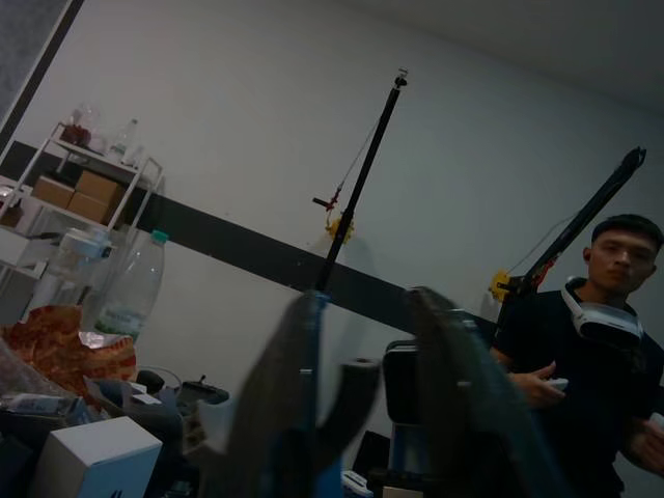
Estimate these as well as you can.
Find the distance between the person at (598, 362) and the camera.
I'd say 111.5 cm.
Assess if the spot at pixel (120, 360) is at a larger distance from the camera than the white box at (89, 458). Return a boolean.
True
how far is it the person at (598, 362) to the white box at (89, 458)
Just about 120.7 cm.
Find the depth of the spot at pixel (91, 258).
That's 58.4 cm.
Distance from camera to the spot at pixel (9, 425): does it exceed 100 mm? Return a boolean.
True
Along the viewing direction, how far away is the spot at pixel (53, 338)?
Its depth is about 40.3 cm.
